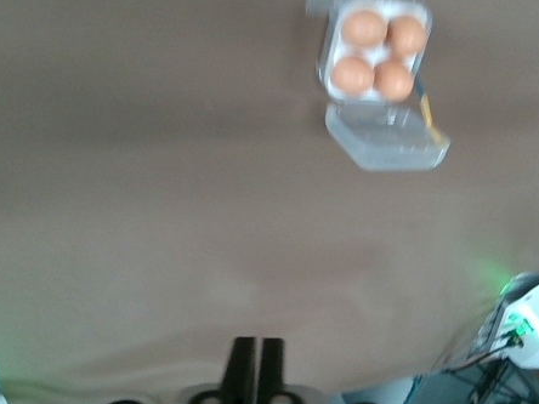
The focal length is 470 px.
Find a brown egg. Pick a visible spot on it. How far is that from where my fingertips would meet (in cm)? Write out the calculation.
Where the fingertips would meet: pixel (259, 366), depth ≈ 16.4 cm
Brown egg: pixel (353, 73), depth ≈ 45.9 cm
Ahead = object depth - fingertip depth = 45.9 - 16.4 = 29.5 cm
Right of the fingertips ≈ 7.4 cm
Down from the fingertips ≈ -17.5 cm
Total distance = √(ahead² + right² + down²) = √(29.5² + 7.4² + (-17.5)²) = 35.1 cm
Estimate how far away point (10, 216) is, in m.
0.49
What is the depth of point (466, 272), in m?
0.82
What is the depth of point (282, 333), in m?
0.74
